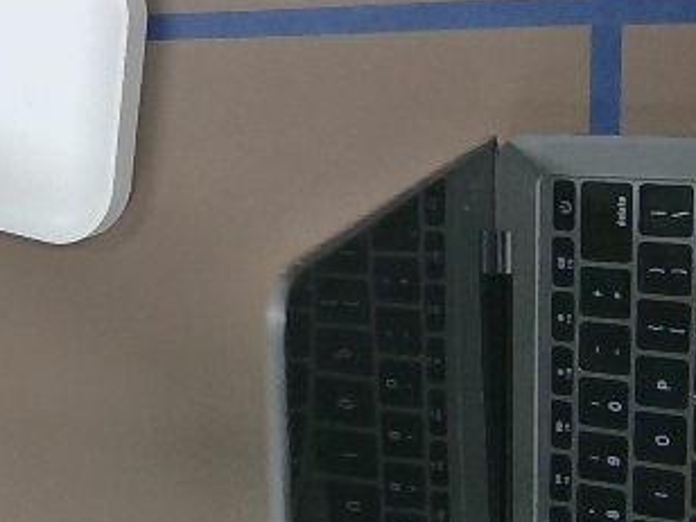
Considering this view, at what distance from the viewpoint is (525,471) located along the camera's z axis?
1.254ft

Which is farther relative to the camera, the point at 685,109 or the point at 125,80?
the point at 125,80

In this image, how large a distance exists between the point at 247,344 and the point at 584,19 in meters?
0.181

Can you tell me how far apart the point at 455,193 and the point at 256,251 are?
0.125m

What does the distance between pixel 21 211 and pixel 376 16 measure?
16.9 cm

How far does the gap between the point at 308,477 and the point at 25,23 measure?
277mm

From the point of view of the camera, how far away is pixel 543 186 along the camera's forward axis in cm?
35.7

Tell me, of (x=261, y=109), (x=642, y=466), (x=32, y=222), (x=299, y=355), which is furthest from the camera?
(x=32, y=222)

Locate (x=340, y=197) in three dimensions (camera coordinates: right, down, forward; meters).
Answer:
(-0.003, -0.024, 0.393)

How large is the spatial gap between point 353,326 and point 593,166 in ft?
0.513

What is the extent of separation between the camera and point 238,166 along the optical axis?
40.6 cm

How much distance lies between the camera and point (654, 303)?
1.153 ft

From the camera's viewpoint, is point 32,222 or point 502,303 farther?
point 32,222

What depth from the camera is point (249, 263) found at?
41.3cm

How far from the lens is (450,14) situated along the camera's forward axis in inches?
14.29

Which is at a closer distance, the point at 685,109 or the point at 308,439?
the point at 308,439

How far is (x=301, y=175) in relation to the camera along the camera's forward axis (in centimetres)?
39.7

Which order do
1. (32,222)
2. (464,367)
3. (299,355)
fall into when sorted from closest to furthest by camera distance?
(299,355) → (464,367) → (32,222)

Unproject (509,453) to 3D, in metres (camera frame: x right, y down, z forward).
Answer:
(0.056, 0.067, 0.376)

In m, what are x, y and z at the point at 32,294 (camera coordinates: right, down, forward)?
(-0.137, 0.015, 0.454)

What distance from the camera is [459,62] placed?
366mm

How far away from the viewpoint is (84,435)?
1.508ft

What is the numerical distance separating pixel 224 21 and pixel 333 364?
220 mm
